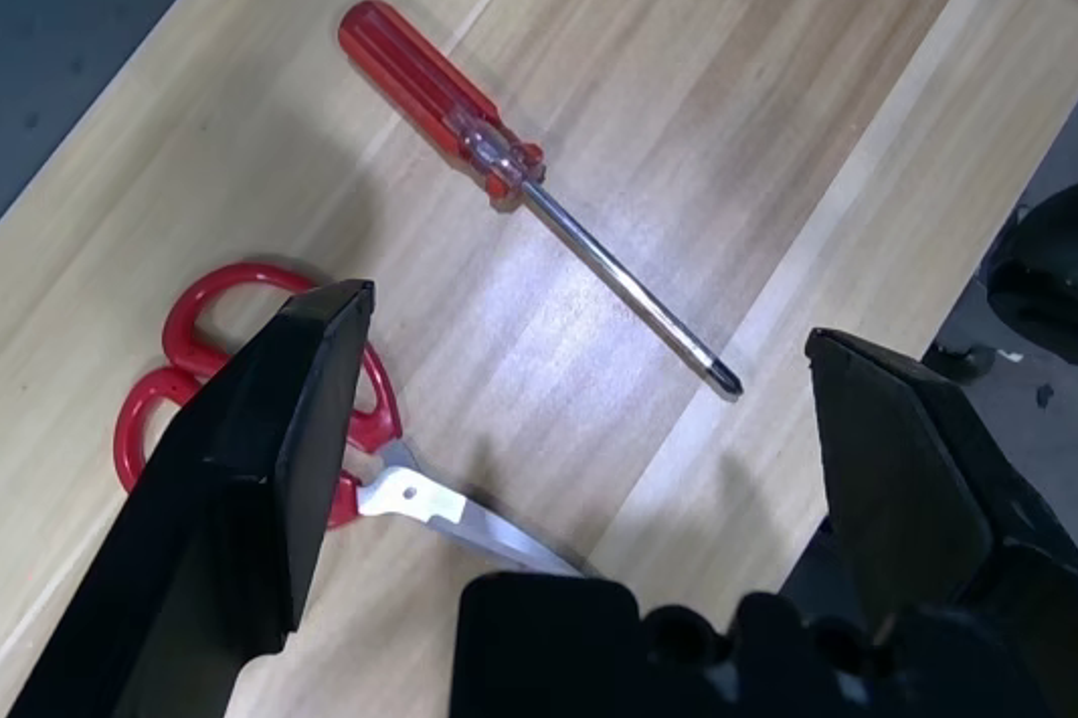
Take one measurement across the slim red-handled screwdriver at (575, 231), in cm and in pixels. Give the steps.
Real size ≈ 18.3 cm
Edges: (349, 11), (741, 392)
Size in pixels = sqrt((741 - 349)^2 + (392 - 11)^2) = 547 px
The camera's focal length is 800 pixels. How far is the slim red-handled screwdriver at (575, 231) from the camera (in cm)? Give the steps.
Depth = focal length * real size / size in pixels = 800 * 18.3 / 547 = 26.8 cm
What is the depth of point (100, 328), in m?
0.281
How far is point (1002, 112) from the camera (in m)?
0.247
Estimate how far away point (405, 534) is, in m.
0.252
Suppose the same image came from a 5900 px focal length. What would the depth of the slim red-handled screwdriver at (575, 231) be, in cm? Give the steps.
Depth = focal length * real size / size in pixels = 5900 * 18.3 / 547 = 197.4 cm
